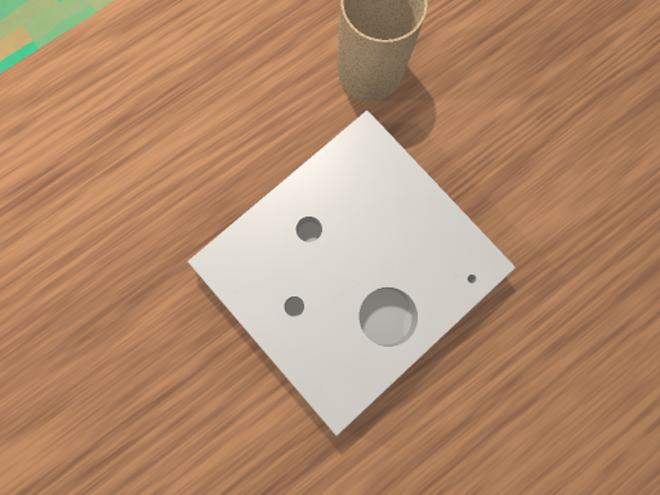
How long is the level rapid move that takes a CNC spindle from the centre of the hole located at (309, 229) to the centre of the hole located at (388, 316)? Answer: 3.1 inches.
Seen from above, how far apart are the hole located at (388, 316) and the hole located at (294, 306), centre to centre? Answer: 2.5 inches.
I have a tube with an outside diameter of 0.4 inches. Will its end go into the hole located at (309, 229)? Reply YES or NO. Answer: YES.
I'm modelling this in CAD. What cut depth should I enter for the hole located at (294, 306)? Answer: 0.7 inches.
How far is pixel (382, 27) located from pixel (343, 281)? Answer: 7.5 inches.
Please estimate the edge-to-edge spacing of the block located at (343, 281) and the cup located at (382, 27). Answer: 0.7 inches.
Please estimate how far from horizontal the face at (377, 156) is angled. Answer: 0°.
